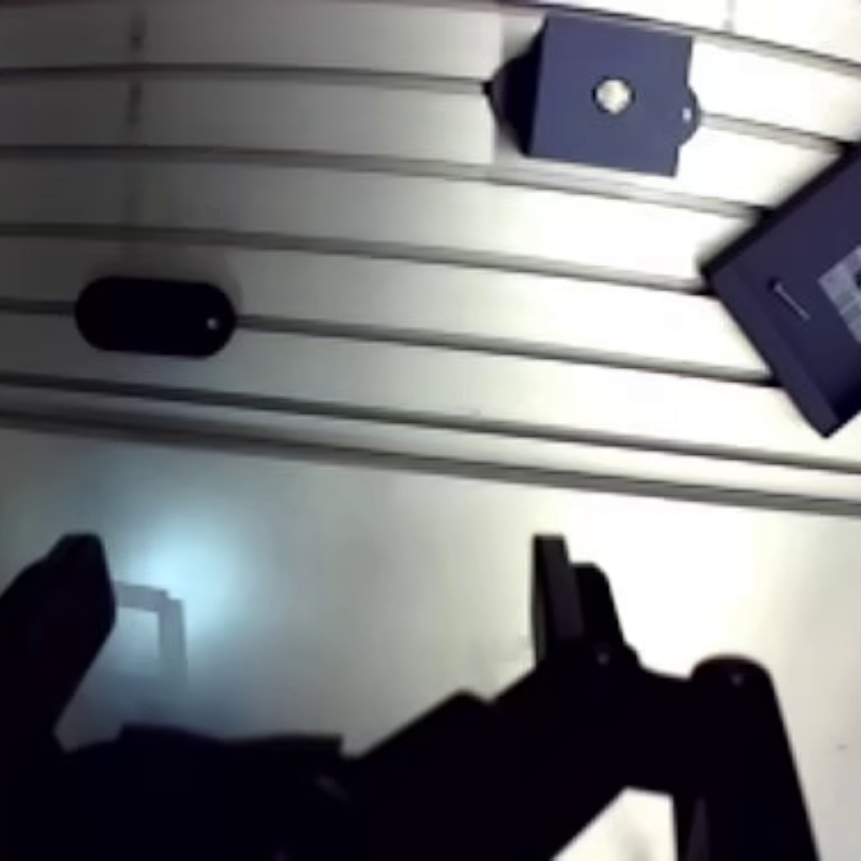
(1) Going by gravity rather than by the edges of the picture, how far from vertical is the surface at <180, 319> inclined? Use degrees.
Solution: 71
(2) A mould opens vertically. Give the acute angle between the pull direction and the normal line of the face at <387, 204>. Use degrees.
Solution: 0
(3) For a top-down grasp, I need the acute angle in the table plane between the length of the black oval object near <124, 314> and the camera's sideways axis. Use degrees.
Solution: 3
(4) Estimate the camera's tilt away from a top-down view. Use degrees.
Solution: 16
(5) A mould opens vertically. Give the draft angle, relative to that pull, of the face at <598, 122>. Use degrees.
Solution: 88
